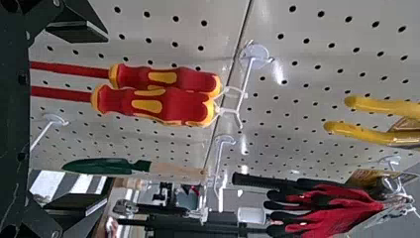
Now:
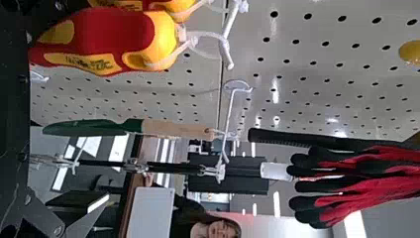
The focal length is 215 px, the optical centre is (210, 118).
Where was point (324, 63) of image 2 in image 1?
[287, 127]
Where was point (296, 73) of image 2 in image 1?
[268, 132]
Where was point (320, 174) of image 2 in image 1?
[287, 207]
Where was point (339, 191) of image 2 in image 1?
[301, 221]
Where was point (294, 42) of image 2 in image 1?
[267, 112]
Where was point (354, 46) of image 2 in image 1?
[304, 117]
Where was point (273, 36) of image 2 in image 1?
[254, 107]
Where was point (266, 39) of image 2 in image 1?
[249, 109]
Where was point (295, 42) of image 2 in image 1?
[268, 112]
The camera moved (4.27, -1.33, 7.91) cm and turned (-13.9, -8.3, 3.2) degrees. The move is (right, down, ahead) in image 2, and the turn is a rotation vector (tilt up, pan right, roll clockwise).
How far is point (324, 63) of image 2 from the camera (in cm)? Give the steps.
Same point in image 1: (287, 127)
Lens distortion: small
Without the rotation = (287, 127) rotated by (13.9, 8.3, -3.2) degrees = (326, 67)
Parallax in y = 67 − 63 = 4 px, too small to triangulate
Depth by eye ≈ 23.5 cm
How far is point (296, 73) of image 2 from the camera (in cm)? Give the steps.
Same point in image 1: (268, 132)
Lens distortion: small
Without the rotation = (268, 132) rotated by (13.9, 8.3, -3.2) degrees = (304, 74)
Parallax in x = 304 − 296 = 8 px, too small to triangulate
Depth by eye ≈ 25.5 cm
